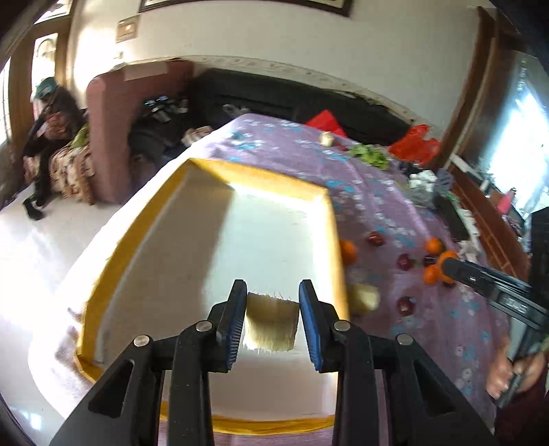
Q1. What's the camera depth reading for the spot at pixel (217,110) in millimetres?
A1. 1263 mm.

Q2. Camera-to-spot at pixel (249,247) range in millimetres?
A2. 259 mm.

Q3. Can you tell if the spot at pixel (376,320) is more than 100 mm away from the camera?
A3. Yes.

Q4. Tell me: the spot at pixel (248,326) or the spot at pixel (324,176), which is nearer the camera?
A4. The spot at pixel (248,326).

Q5. How far back from the lens is the spot at pixel (402,129) in millimetres?
A5. 1313 mm.

Q6. Is the spot at pixel (380,347) nearer than 90 mm to the camera or not?
A6. Yes.

